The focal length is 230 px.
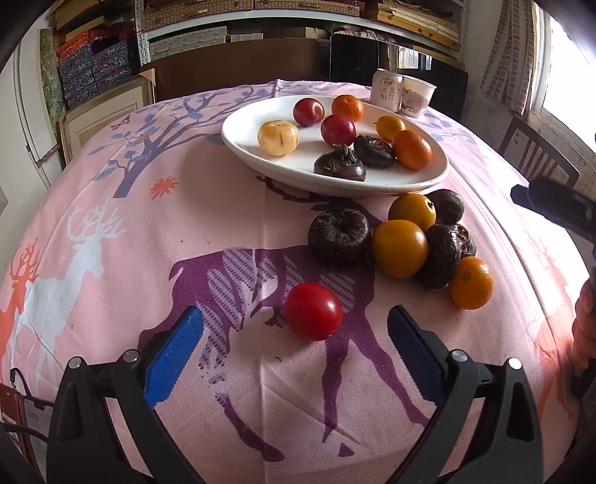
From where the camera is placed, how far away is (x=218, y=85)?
86.1cm

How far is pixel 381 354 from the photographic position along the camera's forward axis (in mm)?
112

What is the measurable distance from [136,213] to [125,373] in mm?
171

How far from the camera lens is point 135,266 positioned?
142 millimetres

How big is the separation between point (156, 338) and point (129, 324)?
0.213 feet

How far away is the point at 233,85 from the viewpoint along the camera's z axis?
882 millimetres

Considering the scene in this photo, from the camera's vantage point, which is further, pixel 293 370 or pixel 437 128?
pixel 437 128

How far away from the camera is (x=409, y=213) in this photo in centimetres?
14.4

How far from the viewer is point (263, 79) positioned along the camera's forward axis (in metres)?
0.888

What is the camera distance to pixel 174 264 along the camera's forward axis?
0.475ft

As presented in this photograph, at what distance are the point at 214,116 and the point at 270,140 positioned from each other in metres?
0.218

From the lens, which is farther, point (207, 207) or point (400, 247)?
point (207, 207)

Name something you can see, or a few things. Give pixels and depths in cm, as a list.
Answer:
- round glossy red tomato [313,311]: 10.5 cm

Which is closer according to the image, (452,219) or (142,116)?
(452,219)

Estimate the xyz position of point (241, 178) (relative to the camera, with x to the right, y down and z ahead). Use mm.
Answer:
(-50, -63, 206)

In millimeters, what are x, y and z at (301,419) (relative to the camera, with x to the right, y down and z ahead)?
(3, 86, 90)

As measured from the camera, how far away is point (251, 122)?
10.21 inches

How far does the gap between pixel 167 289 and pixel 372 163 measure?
8.13 inches
